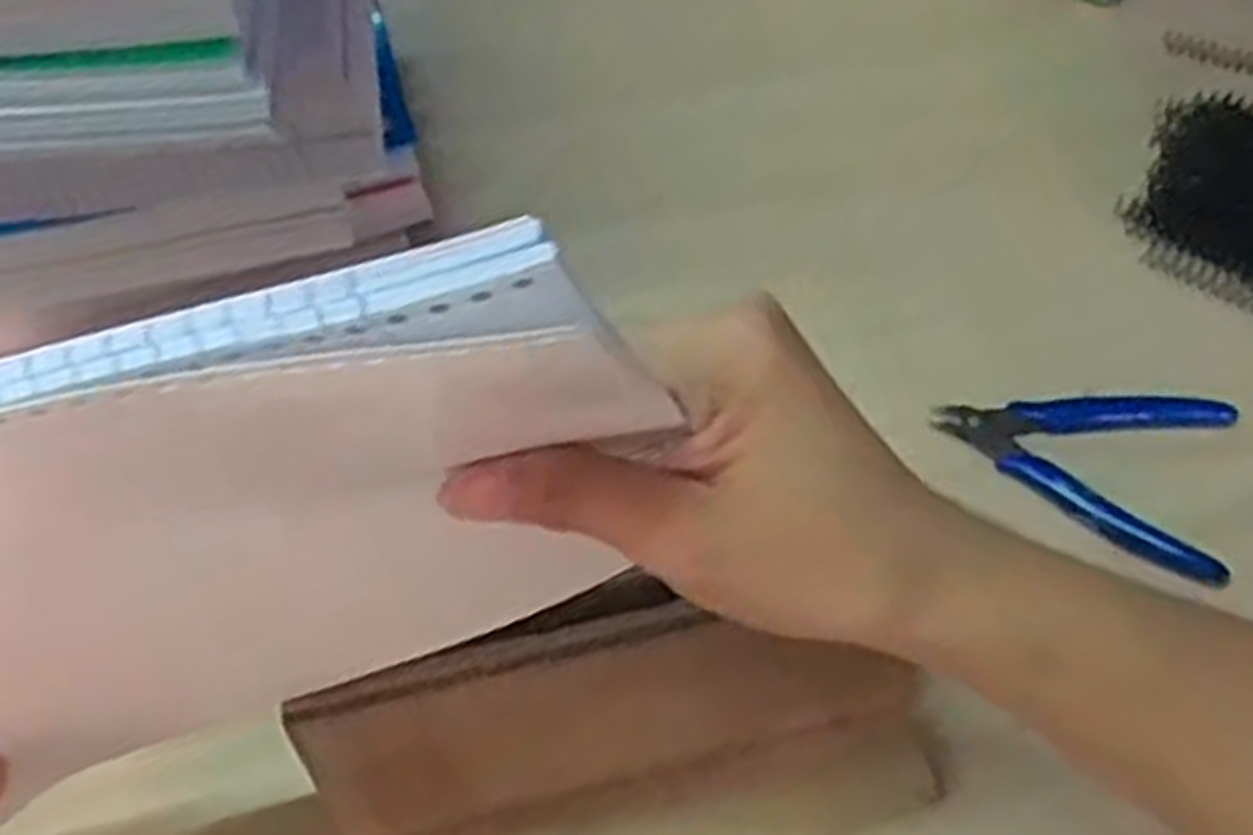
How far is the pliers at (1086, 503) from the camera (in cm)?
54.4
